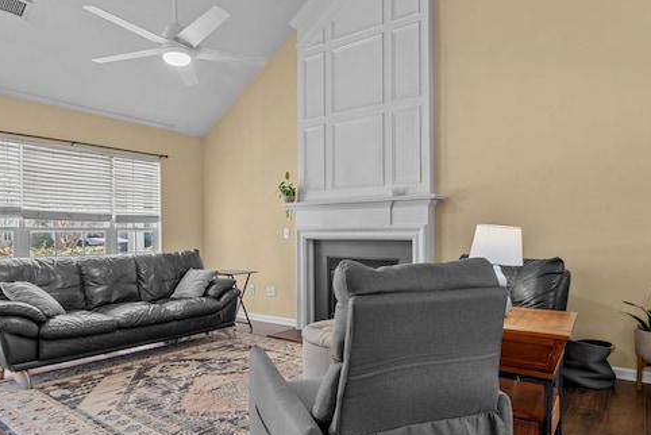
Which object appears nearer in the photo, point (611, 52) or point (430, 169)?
point (611, 52)

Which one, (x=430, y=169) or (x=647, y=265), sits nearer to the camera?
(x=647, y=265)

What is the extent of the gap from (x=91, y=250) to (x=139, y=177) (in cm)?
112

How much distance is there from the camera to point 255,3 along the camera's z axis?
4.97 meters

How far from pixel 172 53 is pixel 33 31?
1.89 m

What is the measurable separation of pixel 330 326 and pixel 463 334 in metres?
1.69

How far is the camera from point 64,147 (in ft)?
17.0

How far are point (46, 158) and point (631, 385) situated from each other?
5.96 meters

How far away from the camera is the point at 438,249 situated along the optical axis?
4.30 meters

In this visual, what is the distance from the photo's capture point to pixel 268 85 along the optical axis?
5.88m

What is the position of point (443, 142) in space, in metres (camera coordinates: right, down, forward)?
(1.12, -0.70, 4.29)

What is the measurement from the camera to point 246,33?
5298mm

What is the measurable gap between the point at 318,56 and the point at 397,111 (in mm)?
1280

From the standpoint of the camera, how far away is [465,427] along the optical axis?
4.66 ft

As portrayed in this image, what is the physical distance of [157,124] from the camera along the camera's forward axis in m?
6.05

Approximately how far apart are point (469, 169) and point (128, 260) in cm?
356

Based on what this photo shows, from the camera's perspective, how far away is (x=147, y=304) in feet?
14.0

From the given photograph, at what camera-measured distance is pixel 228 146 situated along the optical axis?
6.34 metres

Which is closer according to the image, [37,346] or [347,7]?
[37,346]

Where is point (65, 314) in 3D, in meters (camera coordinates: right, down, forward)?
(-2.20, 0.82, 3.78)

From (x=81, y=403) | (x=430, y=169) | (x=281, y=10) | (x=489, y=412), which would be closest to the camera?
(x=489, y=412)

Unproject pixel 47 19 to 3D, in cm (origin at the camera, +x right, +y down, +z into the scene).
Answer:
(-253, -180, 423)

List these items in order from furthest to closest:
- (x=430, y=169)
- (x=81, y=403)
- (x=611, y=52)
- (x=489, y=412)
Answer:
(x=430, y=169)
(x=611, y=52)
(x=81, y=403)
(x=489, y=412)
